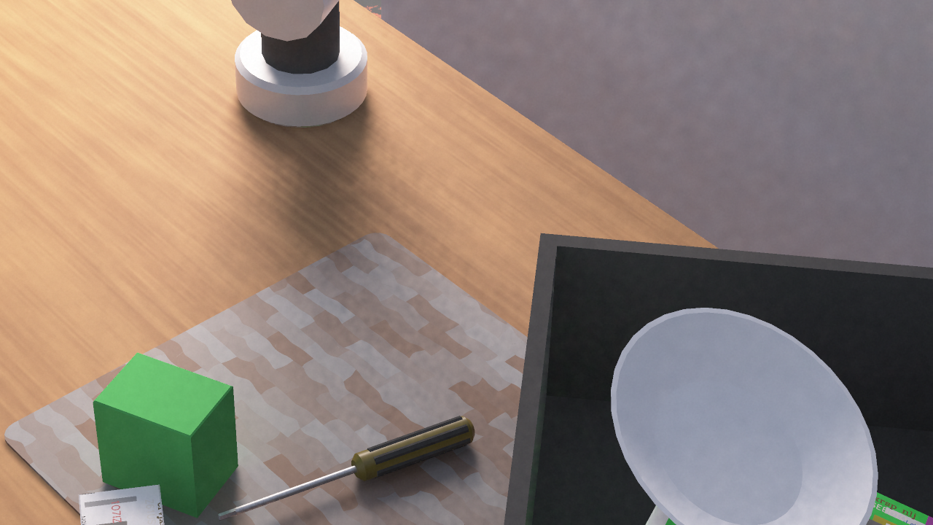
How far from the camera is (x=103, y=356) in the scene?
1.254m

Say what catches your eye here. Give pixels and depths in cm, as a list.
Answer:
- plate (740, 425): 106.6 cm
- block (167, 432): 111.4 cm

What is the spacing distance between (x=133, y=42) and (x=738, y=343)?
0.625m

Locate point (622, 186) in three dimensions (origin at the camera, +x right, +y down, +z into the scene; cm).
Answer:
(10.8, -5.3, 140.1)

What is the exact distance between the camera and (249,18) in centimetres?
140.1

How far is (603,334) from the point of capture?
119.4 cm

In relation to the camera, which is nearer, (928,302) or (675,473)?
(675,473)

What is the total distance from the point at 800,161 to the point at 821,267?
0.383m

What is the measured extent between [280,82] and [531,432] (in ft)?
1.545

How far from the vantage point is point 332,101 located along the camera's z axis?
4.700ft

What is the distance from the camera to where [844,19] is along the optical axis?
142.3 centimetres

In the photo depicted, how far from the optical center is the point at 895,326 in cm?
116.7

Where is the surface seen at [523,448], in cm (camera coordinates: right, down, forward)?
(2.9, 9.4, 103.0)

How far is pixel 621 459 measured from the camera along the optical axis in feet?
3.905

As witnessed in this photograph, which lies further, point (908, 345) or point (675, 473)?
point (908, 345)

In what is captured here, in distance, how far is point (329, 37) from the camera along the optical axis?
1427 millimetres

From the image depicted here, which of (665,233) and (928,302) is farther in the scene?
(665,233)

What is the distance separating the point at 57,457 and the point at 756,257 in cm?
42.1
